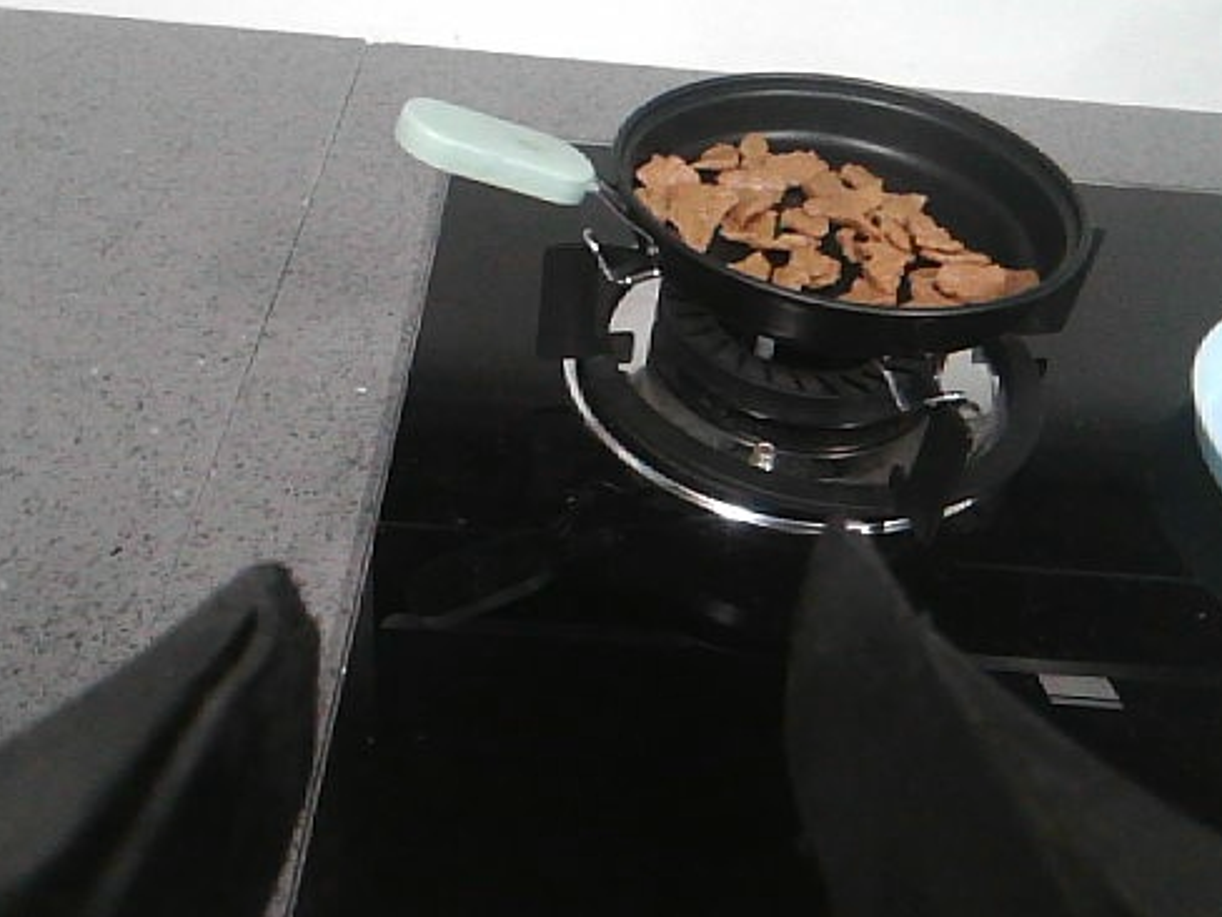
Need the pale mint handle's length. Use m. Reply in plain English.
About 0.063 metres, I think.

